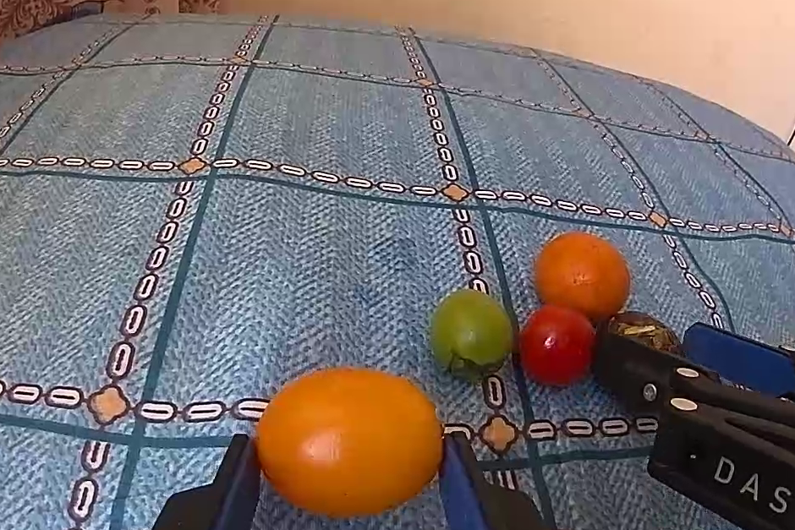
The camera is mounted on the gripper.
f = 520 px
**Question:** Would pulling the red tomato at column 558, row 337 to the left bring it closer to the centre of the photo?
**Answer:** Yes.

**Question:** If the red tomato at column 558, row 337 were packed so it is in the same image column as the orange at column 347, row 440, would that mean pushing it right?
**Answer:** No.

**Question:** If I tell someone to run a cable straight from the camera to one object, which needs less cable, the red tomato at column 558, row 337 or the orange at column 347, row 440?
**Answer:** The orange.

